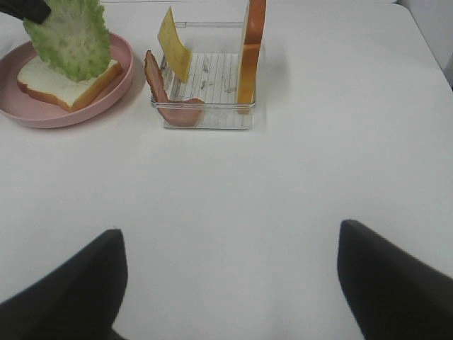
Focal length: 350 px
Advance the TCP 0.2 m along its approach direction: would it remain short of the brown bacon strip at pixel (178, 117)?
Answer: Yes.
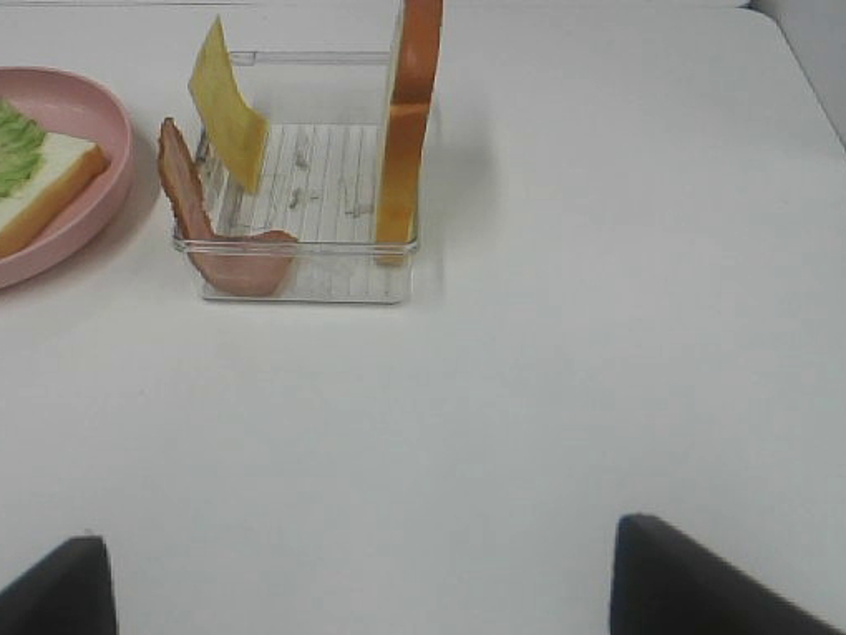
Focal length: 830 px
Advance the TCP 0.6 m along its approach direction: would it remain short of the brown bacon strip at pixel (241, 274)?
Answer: No.
